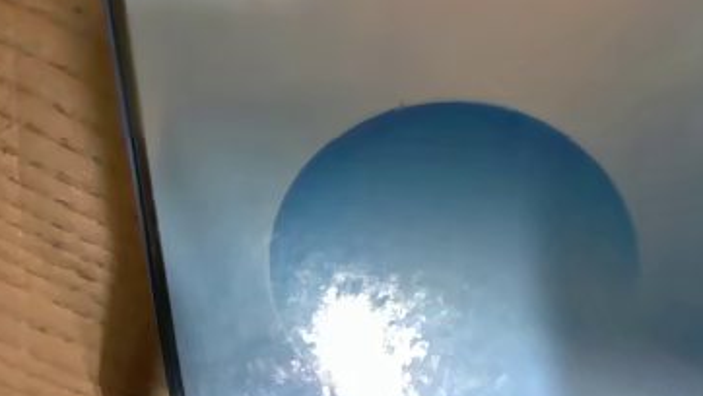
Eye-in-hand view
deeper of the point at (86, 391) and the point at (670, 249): The point at (86, 391)
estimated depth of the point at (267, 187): 8.2 centimetres
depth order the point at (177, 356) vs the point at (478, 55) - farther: The point at (177, 356)
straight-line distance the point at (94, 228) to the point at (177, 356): 2.2 centimetres
